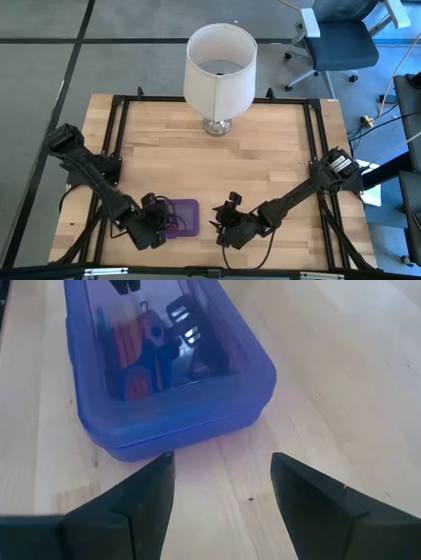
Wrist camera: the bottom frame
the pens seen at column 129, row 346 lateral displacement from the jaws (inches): left 3.0
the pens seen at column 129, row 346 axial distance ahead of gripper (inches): 5.4
